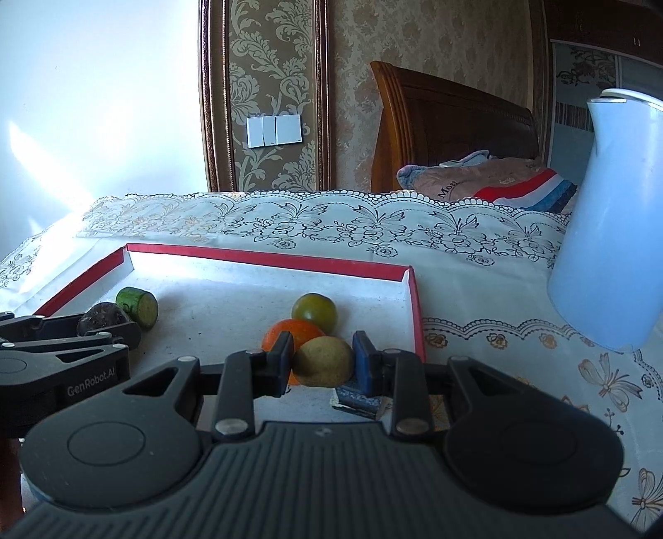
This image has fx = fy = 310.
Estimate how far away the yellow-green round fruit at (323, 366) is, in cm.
12.8
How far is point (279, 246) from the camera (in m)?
0.365
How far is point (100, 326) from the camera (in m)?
0.164
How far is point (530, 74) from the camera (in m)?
1.687
